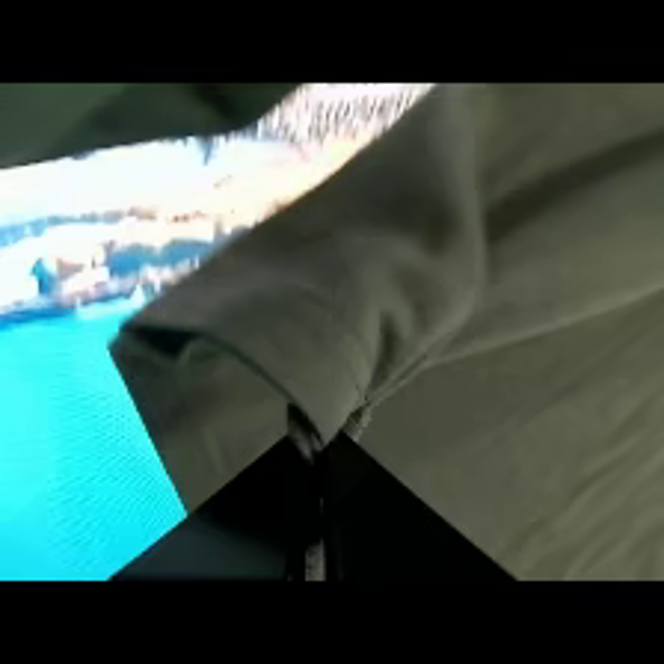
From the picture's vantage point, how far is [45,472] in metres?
0.246

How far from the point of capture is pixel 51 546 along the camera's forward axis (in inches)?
10.02

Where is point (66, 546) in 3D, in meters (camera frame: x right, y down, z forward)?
(-0.087, 0.073, 0.256)

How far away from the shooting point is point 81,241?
0.222 m

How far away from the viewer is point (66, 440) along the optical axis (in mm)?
245

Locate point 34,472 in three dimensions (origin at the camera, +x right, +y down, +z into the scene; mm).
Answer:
(-95, 45, 245)

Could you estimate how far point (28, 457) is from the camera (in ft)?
0.797

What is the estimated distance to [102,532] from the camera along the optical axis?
0.259 metres

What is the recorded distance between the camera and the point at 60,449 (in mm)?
245

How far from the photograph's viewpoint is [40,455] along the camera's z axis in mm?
244

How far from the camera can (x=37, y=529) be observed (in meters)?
0.251
